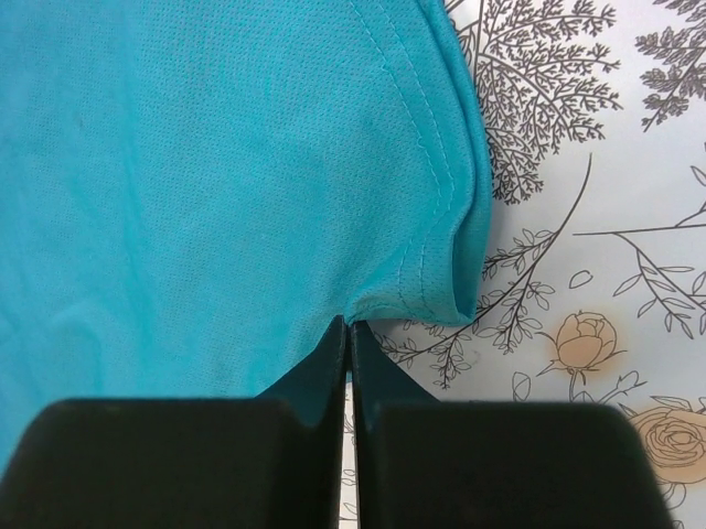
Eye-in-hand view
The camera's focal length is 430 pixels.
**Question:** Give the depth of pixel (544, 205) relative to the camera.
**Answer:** Pixel (544, 205) appears at a camera distance of 4.9 inches.

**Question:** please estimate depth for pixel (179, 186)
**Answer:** From the lens, pixel (179, 186) is about 6.7 inches away.

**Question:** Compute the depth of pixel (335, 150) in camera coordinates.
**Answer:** Along the camera's viewing axis, pixel (335, 150) is 5.5 inches out.

